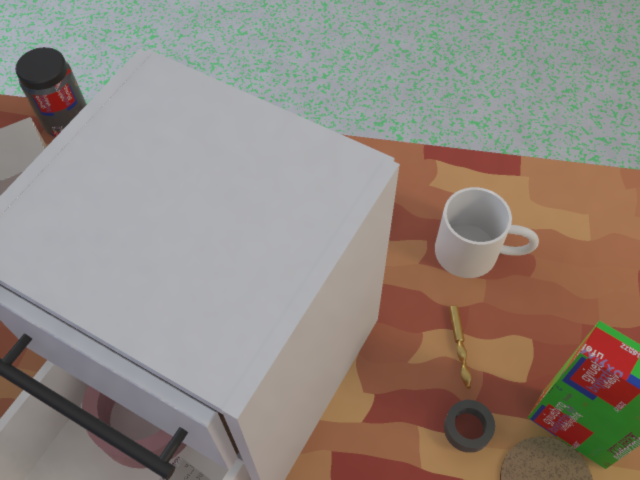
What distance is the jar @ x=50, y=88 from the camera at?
86.7 centimeters
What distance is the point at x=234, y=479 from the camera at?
61.6 centimeters
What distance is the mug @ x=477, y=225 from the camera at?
86.1 centimeters
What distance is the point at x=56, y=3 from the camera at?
234.0 centimeters
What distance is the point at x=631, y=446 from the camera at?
65.5 centimeters
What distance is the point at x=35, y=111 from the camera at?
90.3 centimeters
